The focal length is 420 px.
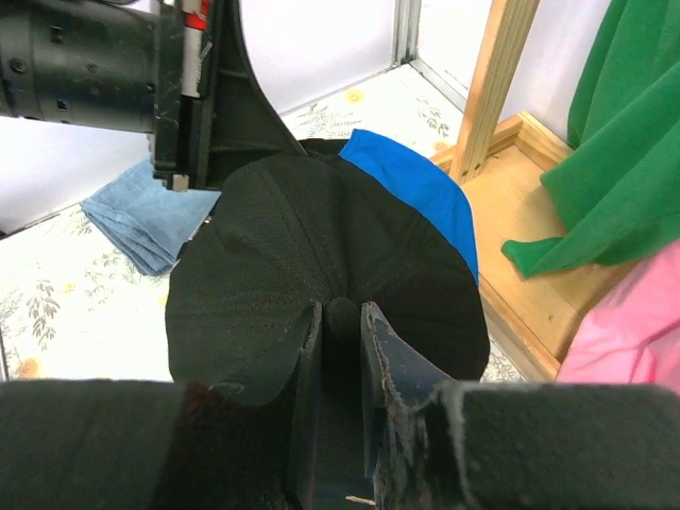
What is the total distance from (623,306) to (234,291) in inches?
14.58

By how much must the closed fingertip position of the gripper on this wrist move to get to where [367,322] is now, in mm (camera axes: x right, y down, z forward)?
(7, 0, -28)

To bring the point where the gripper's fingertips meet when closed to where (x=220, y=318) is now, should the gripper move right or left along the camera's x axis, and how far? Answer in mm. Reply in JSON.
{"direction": "left", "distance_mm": 49}

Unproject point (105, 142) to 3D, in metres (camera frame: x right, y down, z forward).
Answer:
(-0.348, -0.171, 0.601)

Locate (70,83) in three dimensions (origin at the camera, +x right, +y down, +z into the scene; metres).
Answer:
(-0.117, -0.076, 0.176)

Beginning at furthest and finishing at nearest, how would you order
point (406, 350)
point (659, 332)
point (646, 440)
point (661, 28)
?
1. point (659, 332)
2. point (661, 28)
3. point (406, 350)
4. point (646, 440)

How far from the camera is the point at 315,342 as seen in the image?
4.14 inches

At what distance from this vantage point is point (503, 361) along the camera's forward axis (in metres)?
0.460

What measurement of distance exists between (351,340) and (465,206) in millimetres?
204

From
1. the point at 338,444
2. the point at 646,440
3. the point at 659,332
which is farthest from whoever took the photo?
the point at 659,332

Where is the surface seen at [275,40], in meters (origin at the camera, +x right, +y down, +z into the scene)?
(-0.102, -0.328, 0.619)

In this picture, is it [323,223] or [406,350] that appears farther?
[323,223]

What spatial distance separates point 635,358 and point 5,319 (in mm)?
698

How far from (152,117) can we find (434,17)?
1.993 ft

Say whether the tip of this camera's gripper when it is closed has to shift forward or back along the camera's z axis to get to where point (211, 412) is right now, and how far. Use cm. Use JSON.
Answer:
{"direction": "back", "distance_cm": 11.3}

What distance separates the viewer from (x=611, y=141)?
0.291 m

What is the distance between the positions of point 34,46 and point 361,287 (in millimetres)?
164

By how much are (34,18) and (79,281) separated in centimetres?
44.7

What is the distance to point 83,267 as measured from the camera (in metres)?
0.545

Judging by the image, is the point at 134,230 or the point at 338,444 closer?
the point at 338,444

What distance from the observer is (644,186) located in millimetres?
267

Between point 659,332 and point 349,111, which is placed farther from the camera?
point 349,111

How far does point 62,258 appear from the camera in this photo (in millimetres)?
553

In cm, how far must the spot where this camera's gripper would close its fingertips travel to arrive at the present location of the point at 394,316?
2.5

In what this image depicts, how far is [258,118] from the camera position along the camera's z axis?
0.229 meters

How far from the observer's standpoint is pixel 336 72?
718mm

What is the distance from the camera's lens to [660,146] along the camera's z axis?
0.241m
